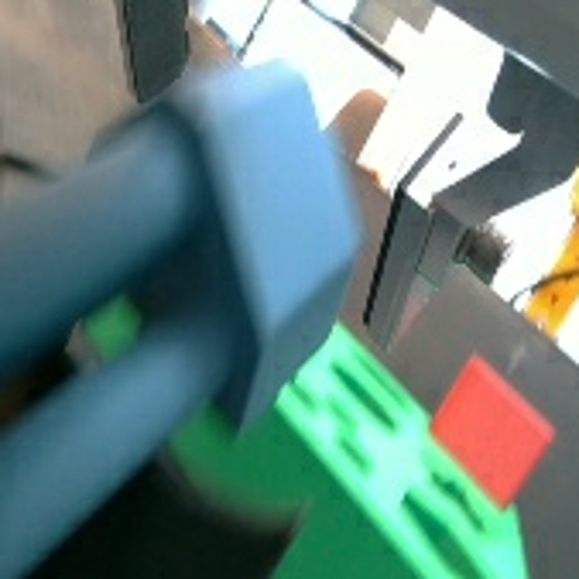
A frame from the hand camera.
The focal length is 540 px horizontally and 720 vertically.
Input: When you look at this photo, can you tell me which of the two, the surface at (286, 183) or the surface at (543, 563), is positioned farther away from the camera that took it?
Output: surface at (543, 563)
Input: Does the surface at (323, 25) lie farther from the camera than the surface at (210, 457)?
Output: yep
Input: What's the distance to the surface at (474, 289) from the camera position in inches? Round it. Leave out the unit.
Output: 21
Input: distance camera the surface at (183, 231)
Give it in inches. Round it. Leave out the unit.
Output: 5
Input: Tell me the distance from the camera to the surface at (275, 121). Give it in inches. Round it. Leave out the unit.
Output: 5
